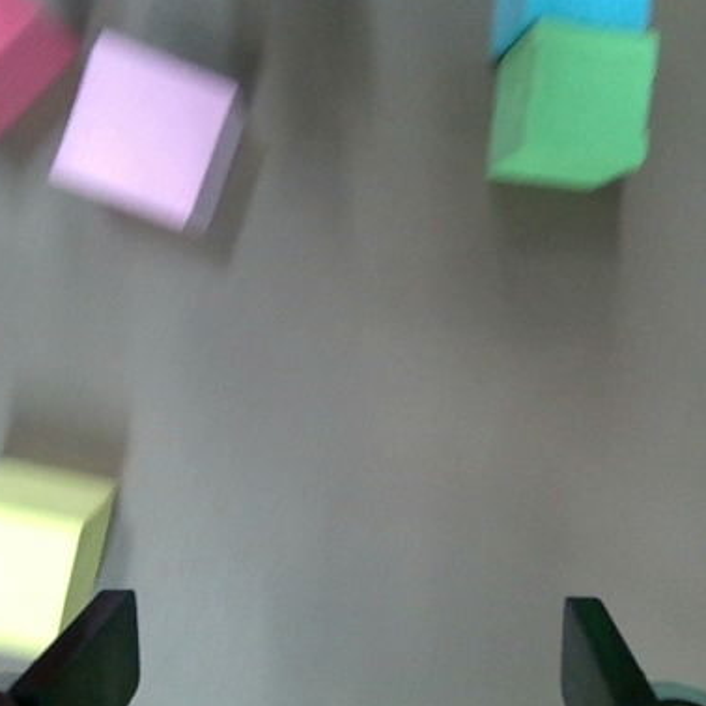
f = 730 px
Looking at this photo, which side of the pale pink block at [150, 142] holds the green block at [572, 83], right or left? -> right
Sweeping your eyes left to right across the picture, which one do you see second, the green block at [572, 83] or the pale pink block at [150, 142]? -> the green block
